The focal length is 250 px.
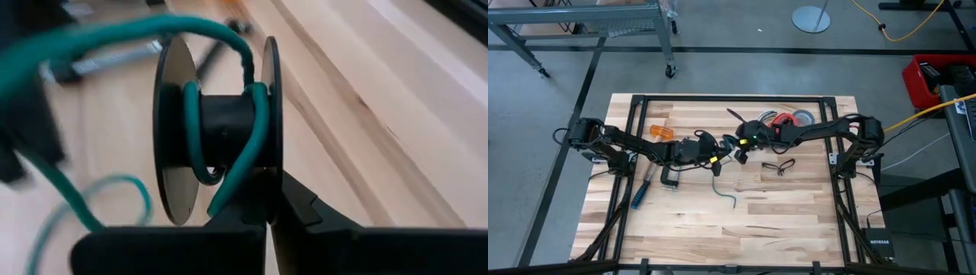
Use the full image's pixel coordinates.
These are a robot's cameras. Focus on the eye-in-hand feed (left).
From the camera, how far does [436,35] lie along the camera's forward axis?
0.859ft

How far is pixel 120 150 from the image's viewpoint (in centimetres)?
24.4

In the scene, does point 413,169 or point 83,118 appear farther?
point 83,118

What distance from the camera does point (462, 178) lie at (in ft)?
0.632

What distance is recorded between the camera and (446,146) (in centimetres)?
20.6

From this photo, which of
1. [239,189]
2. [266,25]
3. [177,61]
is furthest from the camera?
[266,25]

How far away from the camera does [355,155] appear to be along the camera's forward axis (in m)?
0.213

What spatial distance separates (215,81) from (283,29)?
108mm

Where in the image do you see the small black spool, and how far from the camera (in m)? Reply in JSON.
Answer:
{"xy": [217, 131], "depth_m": 0.098}

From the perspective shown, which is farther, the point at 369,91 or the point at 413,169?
the point at 369,91

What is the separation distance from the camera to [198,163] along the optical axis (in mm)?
98

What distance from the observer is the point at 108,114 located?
267 mm

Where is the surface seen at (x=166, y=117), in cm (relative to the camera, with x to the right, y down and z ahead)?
(-2.8, -0.7, 9.0)

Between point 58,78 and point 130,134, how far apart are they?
0.409 ft

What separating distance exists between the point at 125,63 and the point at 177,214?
0.262 m

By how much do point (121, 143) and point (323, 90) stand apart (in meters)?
0.211

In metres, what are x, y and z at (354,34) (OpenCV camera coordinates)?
(0.127, -0.116, 0.277)

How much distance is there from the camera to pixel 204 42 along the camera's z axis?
0.300m
